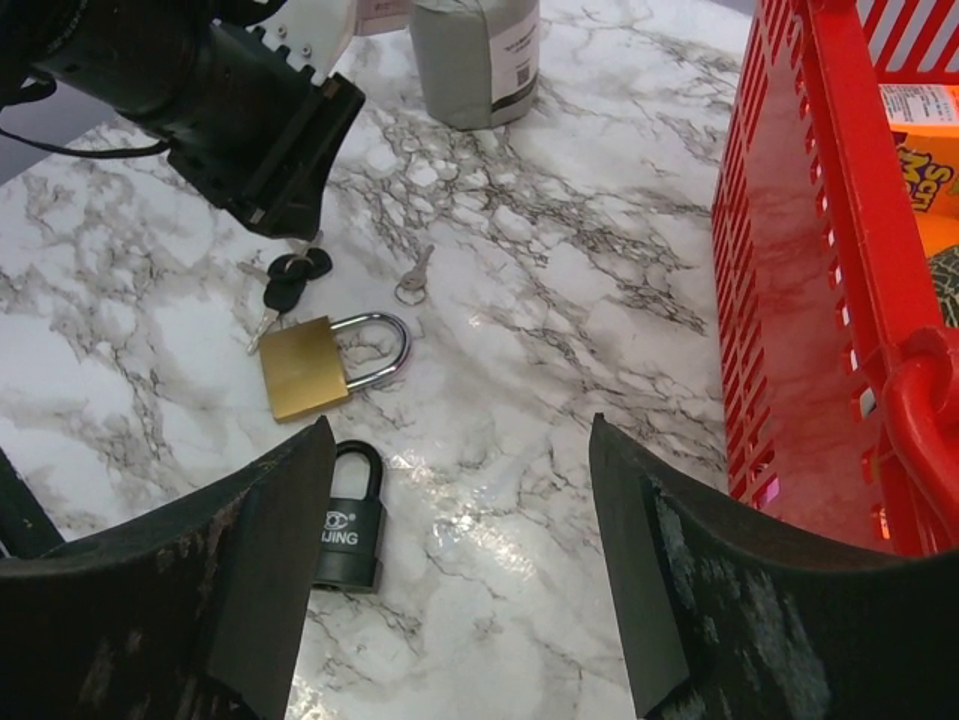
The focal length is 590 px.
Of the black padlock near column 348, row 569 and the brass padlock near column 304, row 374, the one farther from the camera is the brass padlock.
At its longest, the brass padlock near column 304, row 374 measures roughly 9.9cm.
